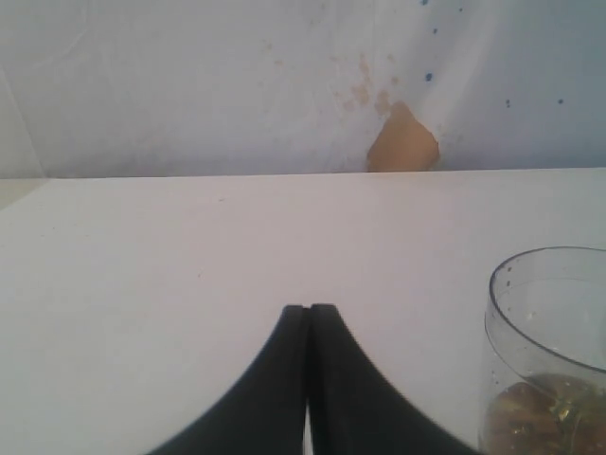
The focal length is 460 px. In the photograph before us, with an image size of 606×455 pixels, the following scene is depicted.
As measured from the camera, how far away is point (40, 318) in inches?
14.45

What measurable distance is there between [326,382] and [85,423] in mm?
257

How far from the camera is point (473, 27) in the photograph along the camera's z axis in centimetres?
53.4

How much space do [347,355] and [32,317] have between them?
36.1cm

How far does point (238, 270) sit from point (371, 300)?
122 millimetres

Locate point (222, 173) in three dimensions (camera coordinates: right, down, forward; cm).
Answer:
(-11.1, -4.6, 65.4)

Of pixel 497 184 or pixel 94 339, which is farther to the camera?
pixel 497 184

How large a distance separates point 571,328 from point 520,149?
0.388 m

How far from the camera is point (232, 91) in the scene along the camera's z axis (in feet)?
1.941

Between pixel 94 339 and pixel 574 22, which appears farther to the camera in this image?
pixel 574 22

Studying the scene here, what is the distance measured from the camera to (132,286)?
40.0cm

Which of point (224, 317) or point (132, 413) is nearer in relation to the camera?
point (132, 413)

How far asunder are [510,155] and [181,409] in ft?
1.688

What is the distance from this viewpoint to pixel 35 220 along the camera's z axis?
529mm

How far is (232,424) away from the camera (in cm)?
6.6

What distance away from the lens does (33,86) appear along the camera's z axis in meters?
0.604

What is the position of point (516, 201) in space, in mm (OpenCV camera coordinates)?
(236, -6, 515)

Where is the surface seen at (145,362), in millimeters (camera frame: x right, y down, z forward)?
(-107, 107, 321)

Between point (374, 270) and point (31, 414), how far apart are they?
0.268 m

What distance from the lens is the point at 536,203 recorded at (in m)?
0.507

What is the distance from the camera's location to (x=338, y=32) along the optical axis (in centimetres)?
54.7

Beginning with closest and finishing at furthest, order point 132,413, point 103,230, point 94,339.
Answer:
1. point 132,413
2. point 94,339
3. point 103,230

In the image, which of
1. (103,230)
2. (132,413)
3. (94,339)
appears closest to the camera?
(132,413)
